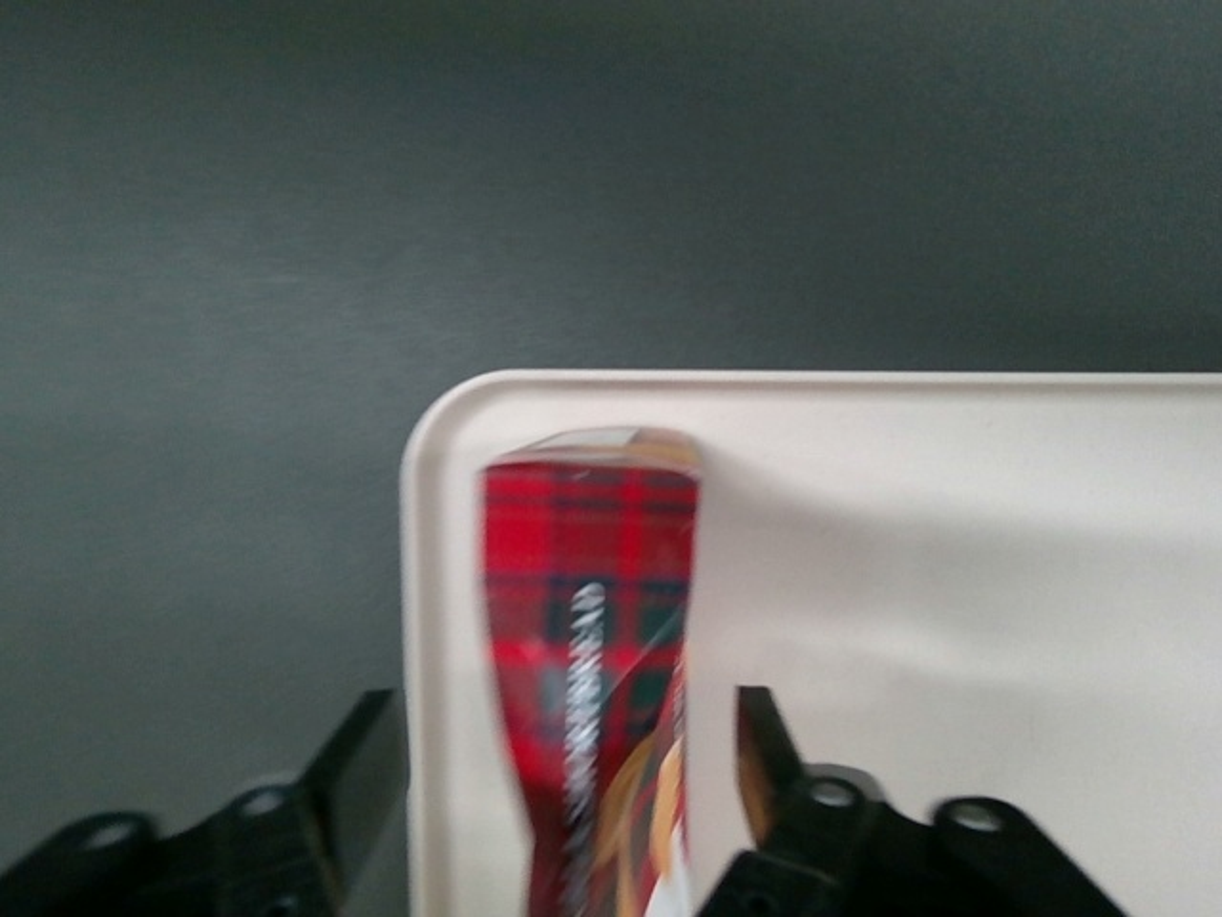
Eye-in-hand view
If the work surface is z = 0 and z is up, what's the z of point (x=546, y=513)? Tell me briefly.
Relative to the work surface, the height of point (x=546, y=513) is 106 mm.
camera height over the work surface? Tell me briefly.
The camera is 236 mm above the work surface.
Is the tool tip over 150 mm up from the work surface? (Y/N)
N
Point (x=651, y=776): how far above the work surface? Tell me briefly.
Point (x=651, y=776) is 100 mm above the work surface.
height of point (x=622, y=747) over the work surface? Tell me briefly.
Point (x=622, y=747) is 107 mm above the work surface.
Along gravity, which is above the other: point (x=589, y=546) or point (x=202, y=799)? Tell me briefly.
Of point (x=589, y=546) and point (x=202, y=799), point (x=589, y=546) is higher.
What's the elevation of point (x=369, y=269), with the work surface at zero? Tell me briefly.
Point (x=369, y=269) is 0 mm above the work surface.
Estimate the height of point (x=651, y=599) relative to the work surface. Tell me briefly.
Measured up from the work surface, point (x=651, y=599) is at 106 mm.
